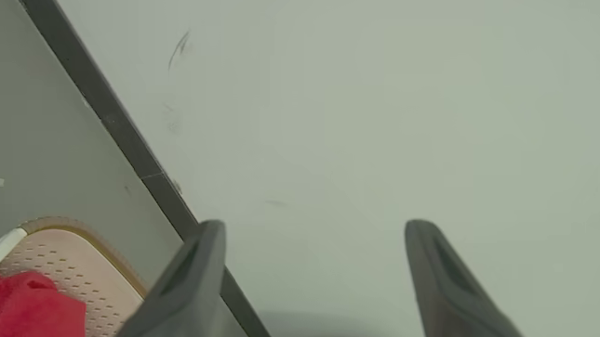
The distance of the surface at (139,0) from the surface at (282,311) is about 57.2 cm.
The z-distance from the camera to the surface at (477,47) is 50.6 cm.
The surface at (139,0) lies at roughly 57.1 cm from the camera.
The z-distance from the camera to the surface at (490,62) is 51.2 cm.
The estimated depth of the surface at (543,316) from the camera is 69.7 cm.
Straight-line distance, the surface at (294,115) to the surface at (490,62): 25.2 cm.
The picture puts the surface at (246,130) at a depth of 64.2 cm.
